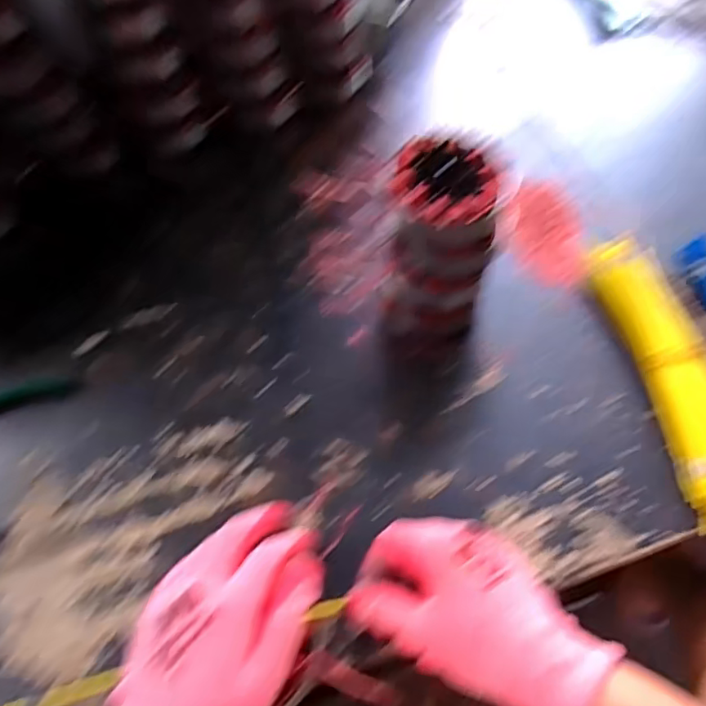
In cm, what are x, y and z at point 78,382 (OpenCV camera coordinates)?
(-23.8, 2.4, 52.3)

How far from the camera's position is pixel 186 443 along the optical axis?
46.4cm

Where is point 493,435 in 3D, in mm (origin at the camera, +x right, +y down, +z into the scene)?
(112, 65, 439)

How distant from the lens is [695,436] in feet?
1.316

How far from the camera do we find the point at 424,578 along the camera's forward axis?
315 mm

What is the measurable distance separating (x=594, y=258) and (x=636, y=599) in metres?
0.453

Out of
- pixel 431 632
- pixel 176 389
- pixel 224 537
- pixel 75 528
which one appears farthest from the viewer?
pixel 176 389

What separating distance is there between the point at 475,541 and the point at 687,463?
19.4cm

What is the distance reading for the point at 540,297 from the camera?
0.494 meters

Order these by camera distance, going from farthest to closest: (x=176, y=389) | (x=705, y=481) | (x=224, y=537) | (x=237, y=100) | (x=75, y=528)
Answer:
(x=237, y=100)
(x=176, y=389)
(x=75, y=528)
(x=705, y=481)
(x=224, y=537)

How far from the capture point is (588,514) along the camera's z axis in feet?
1.296

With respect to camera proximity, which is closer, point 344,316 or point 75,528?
point 75,528

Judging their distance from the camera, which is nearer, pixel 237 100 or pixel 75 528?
pixel 75 528

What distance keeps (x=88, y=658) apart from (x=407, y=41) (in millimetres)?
741

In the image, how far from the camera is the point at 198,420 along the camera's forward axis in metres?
0.475

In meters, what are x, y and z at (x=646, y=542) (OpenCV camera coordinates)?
(0.205, 0.132, 0.378)

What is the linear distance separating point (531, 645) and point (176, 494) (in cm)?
27.6

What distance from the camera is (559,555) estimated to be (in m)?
0.382

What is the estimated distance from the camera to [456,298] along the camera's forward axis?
468mm

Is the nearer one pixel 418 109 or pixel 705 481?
pixel 705 481

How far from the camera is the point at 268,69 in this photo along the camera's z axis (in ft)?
2.059

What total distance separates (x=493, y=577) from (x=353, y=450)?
171mm
